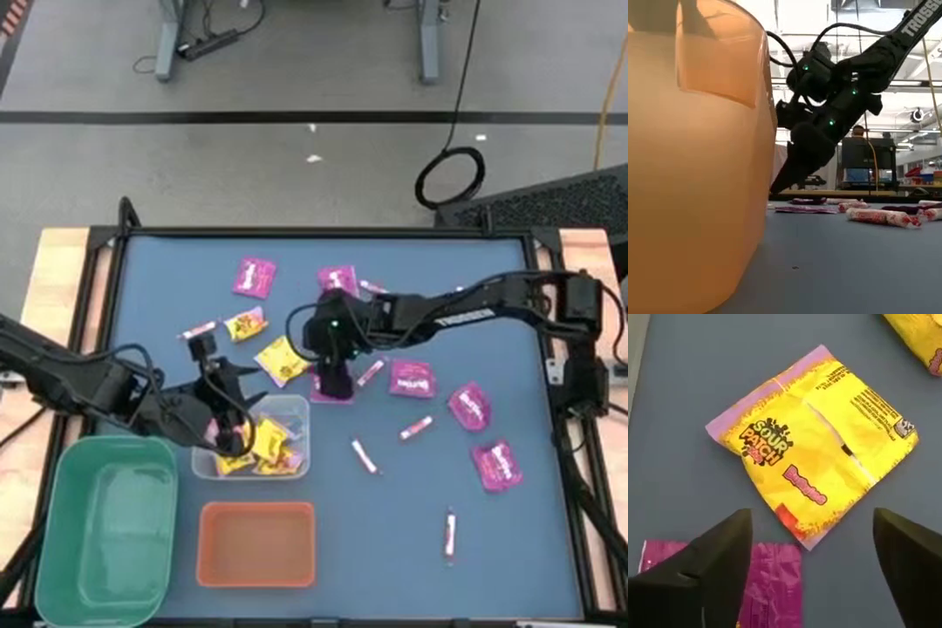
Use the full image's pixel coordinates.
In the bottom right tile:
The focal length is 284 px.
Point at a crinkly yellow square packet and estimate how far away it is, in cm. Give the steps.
Location: (813, 443)
Opposite edges: (761, 385), (866, 493)
Span in the image = √((866 - 761)² + (493 - 385)²) = 151 px
Actual span ≈ 7.6 cm
Distance = focal length · actual span / span in the image = 284 · 7.6 / 151 = 14.3 cm
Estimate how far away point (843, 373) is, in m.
0.151
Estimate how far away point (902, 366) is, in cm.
16.2
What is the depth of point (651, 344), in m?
0.170
